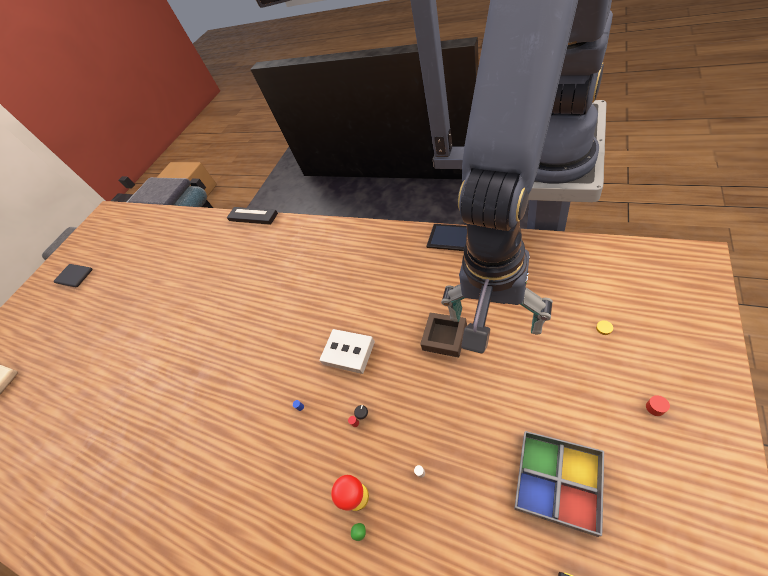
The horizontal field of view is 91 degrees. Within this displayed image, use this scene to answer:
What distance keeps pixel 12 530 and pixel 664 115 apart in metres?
3.03

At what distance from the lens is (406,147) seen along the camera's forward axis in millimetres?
1430

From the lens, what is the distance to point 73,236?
1.42 meters

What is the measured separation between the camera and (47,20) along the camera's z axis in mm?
2452

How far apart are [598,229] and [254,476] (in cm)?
173.9

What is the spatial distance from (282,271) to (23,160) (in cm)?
216.4

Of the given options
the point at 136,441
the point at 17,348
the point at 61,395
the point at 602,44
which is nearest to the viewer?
the point at 602,44

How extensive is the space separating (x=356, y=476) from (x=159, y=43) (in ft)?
12.64

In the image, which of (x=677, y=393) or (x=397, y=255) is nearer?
(x=677, y=393)

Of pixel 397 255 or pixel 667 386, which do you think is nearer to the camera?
pixel 667 386

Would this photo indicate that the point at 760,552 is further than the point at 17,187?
No

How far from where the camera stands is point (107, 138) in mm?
2868

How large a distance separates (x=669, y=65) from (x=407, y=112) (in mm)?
2095

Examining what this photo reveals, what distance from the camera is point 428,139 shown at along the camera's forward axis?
137.0 centimetres

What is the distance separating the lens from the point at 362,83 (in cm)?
127.1

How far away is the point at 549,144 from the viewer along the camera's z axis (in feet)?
2.04

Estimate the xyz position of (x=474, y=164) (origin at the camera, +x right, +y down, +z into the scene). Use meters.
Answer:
(0.081, -0.111, 0.340)

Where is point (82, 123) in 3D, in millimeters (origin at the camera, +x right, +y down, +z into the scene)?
(-2149, -1173, 2705)

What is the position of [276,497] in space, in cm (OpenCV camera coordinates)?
(-20.1, 39.2, 71.1)

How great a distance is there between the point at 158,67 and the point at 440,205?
10.220 feet

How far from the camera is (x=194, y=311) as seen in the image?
1.04 meters

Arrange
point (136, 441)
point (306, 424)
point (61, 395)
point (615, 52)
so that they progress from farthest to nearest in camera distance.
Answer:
1. point (615, 52)
2. point (61, 395)
3. point (136, 441)
4. point (306, 424)

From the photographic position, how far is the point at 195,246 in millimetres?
1208
